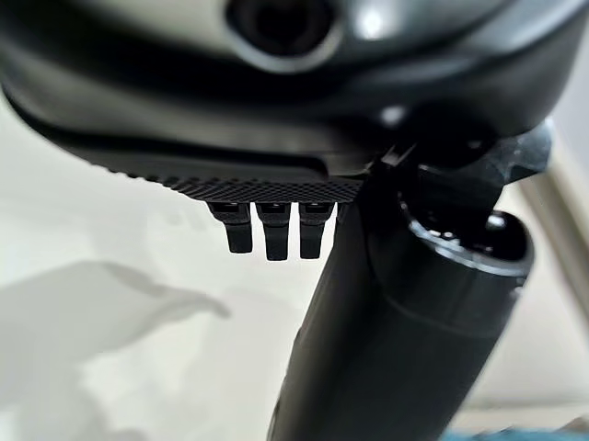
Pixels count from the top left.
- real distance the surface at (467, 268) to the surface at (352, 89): 4.6 centimeters.
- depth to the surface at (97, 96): 5.3 centimeters.
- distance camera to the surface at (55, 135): 6.1 centimeters.
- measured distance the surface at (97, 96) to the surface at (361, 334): 8.0 centimeters.
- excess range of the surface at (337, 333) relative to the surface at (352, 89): 3.0 centimeters.
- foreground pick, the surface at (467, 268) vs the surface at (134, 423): The surface at (467, 268).
